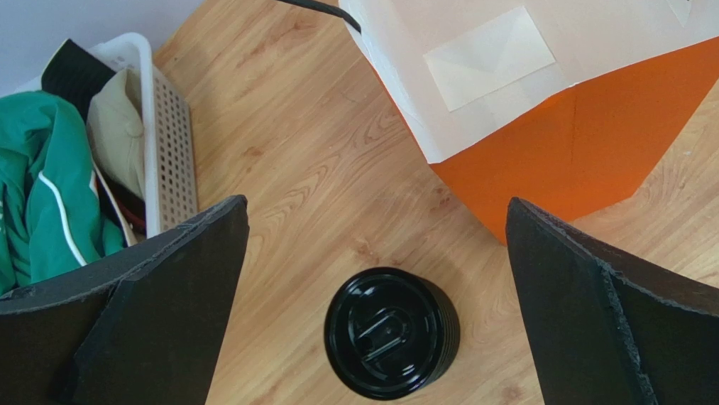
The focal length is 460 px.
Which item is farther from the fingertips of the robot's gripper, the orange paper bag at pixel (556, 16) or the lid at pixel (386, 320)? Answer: orange paper bag
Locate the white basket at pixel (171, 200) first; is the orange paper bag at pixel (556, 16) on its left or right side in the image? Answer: right
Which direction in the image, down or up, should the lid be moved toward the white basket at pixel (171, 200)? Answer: up
